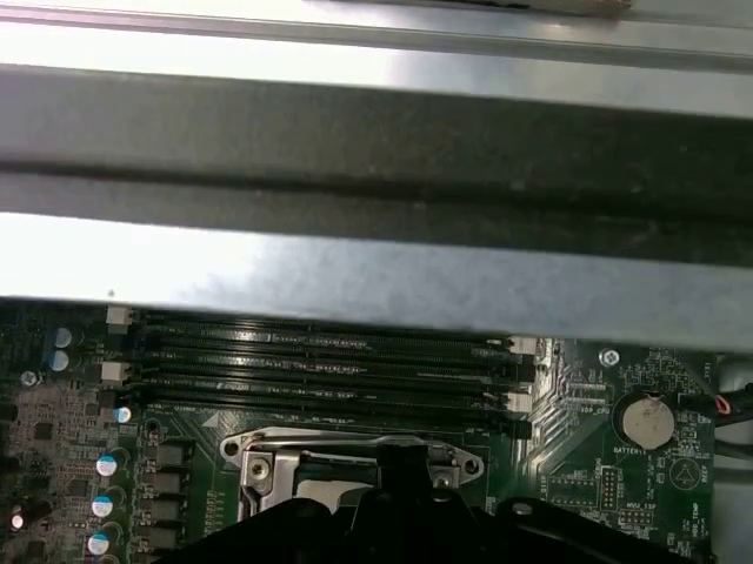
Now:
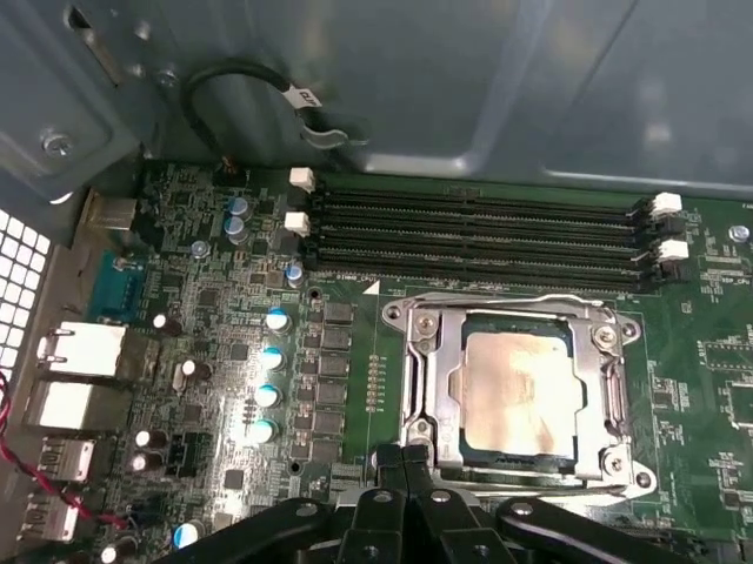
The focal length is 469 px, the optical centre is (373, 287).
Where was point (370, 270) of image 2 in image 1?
[209, 401]
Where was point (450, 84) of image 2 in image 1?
hidden
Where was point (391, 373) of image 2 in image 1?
[228, 509]
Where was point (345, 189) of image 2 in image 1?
[181, 310]
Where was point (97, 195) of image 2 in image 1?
out of view
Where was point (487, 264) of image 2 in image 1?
[331, 396]
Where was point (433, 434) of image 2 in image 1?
out of view
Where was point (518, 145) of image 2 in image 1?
hidden
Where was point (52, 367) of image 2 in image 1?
out of view
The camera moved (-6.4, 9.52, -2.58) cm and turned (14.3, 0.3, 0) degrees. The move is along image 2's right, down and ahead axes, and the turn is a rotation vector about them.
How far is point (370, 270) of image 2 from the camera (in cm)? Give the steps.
Match in image 1: (209, 401)
Lens distortion: small
Corrected for the turn = (209, 401) rotated by (-14.3, -0.3, 0) degrees = (190, 536)
Parallax in y = 536 - 270 = 266 px
Pixels from centre = 536 - 287 = 249 px
Depth = (focal length * move down - pixels from centre * move ahead) / parallax = (469 * 9.52 - 249 * (-2.58)) / 266 = (4464.88 - (-642.42)) / 266 = 5107.3 / 266 = 19.2 cm
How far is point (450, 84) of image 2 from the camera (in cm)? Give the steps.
Match in image 1: hidden, so can't triangulate
Depth: about 15.8 cm
